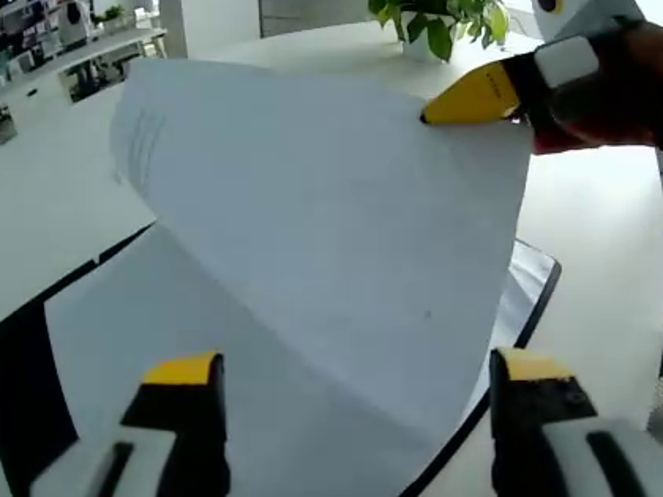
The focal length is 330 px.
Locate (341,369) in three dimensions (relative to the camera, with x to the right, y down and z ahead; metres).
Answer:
(0.005, 0.072, 0.188)

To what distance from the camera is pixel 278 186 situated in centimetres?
18.5

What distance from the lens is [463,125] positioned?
148 millimetres

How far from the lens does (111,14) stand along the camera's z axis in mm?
3204

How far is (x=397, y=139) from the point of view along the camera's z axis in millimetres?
159

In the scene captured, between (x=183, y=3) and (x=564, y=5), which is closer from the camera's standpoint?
(x=564, y=5)

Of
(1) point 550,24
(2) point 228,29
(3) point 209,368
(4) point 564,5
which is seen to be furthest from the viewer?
(2) point 228,29

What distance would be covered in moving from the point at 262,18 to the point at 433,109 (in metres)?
3.772

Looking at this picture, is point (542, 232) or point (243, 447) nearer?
point (243, 447)

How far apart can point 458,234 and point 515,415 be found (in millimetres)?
98

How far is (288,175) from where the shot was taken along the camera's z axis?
0.597 ft

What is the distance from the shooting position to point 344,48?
2.612ft

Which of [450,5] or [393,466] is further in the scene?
[450,5]

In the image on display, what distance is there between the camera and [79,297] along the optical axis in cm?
23.6

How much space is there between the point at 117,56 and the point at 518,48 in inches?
156.95

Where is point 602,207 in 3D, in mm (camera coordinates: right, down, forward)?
(323, -37, 300)

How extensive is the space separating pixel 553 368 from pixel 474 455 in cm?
11.3

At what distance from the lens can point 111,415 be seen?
0.170 meters

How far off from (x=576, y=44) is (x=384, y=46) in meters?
0.861

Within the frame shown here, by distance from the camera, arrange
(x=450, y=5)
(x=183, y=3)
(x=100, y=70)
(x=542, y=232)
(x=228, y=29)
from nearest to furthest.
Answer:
1. (x=542, y=232)
2. (x=450, y=5)
3. (x=183, y=3)
4. (x=228, y=29)
5. (x=100, y=70)

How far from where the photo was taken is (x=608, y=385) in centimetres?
16.6

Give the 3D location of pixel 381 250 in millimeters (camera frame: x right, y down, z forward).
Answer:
(25, 1, 164)

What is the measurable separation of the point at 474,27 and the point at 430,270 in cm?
78.1
